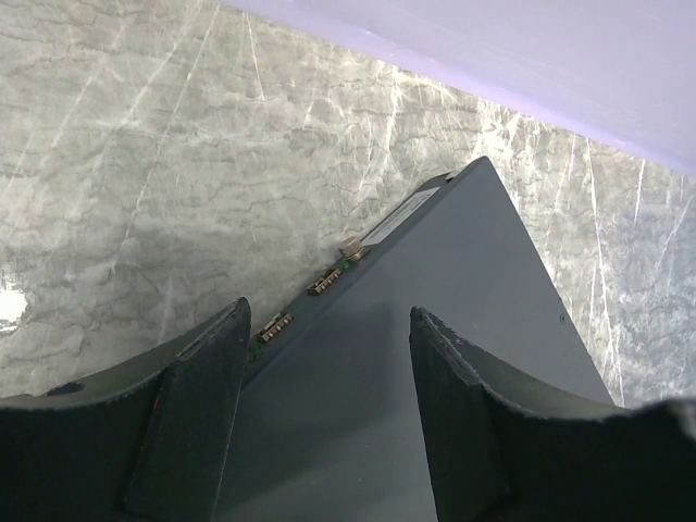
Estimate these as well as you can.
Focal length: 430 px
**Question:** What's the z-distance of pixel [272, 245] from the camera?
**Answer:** 192 mm

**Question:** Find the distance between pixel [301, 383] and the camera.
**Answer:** 151 mm

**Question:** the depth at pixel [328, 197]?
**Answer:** 209 mm

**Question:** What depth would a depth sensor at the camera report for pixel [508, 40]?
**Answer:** 235 mm

